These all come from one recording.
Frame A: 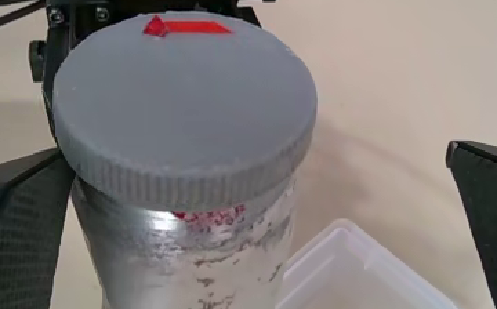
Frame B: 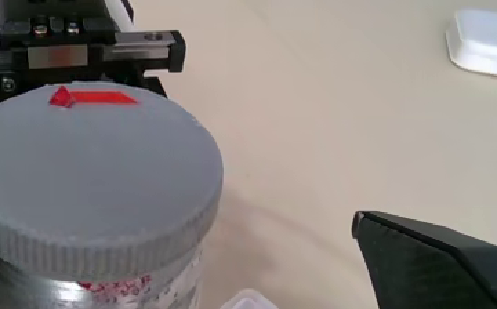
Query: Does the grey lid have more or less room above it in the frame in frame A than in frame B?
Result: less
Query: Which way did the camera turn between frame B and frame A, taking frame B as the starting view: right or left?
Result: left
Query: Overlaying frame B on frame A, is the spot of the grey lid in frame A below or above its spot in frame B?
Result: above
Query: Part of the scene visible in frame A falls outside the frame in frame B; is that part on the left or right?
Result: left
